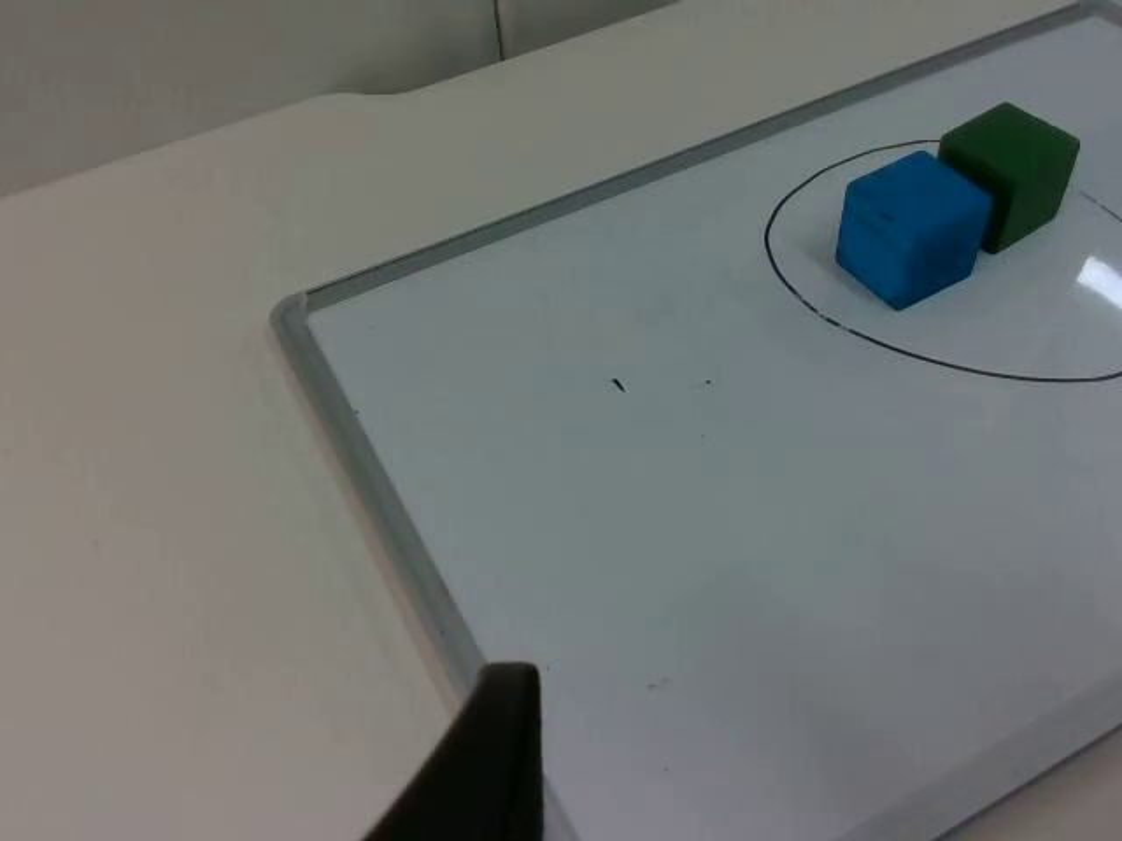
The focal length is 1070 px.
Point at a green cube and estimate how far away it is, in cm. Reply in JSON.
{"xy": [1007, 149], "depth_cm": 54.3}
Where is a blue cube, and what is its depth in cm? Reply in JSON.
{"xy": [914, 218], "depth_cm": 51.3}
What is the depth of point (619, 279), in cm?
57.9
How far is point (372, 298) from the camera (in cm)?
58.4
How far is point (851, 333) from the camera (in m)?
0.539
